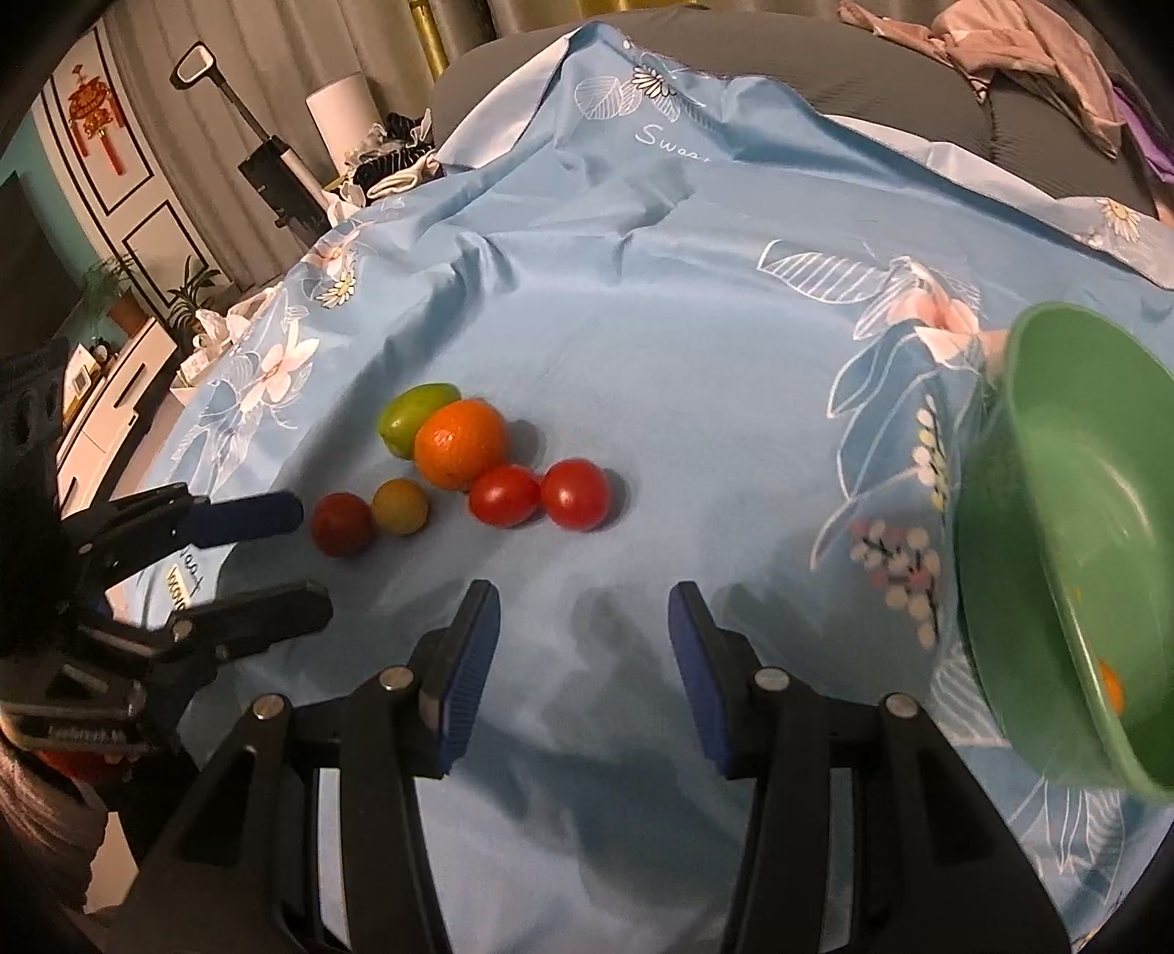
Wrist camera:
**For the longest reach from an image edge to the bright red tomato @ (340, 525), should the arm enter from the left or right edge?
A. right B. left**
A.

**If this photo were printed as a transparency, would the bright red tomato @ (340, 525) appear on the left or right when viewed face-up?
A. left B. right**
A.

